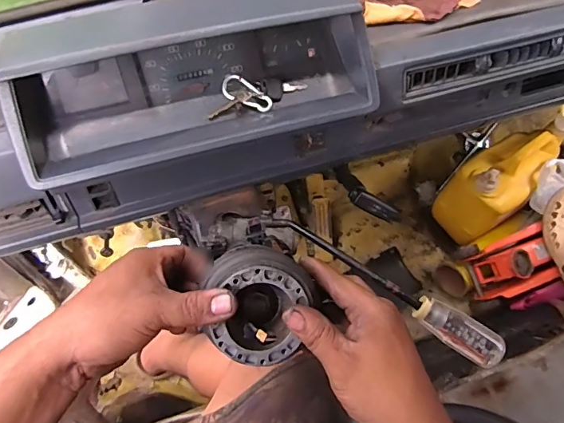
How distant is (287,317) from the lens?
1.134 feet

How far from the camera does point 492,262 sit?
0.969 meters

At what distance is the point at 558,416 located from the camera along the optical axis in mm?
612

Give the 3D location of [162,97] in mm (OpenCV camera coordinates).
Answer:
(-140, -133, 527)

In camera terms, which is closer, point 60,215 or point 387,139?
point 60,215

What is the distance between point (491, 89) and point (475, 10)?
0.124m

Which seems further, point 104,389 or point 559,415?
point 104,389

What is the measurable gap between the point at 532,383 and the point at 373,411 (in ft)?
1.459

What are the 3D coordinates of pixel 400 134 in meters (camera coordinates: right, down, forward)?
(0.173, -0.112, 0.647)

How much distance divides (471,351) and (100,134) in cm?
50.0

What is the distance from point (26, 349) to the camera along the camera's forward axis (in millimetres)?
313

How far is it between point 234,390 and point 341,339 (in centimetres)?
33.3

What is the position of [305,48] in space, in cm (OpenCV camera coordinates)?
(3.0, -20.0, 54.8)

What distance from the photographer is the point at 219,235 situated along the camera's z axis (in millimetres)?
492

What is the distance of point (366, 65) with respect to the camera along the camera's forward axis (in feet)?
1.602

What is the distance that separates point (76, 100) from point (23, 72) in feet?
0.368

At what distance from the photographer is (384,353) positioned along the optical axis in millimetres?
321

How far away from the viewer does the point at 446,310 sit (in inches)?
20.71

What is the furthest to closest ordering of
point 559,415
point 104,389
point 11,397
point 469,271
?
point 104,389 > point 469,271 > point 559,415 > point 11,397

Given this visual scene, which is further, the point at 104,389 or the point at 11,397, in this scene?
the point at 104,389

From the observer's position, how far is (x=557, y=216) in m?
0.952

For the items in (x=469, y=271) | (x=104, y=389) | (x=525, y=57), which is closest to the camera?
(x=525, y=57)

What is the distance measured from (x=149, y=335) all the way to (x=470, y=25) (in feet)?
1.645
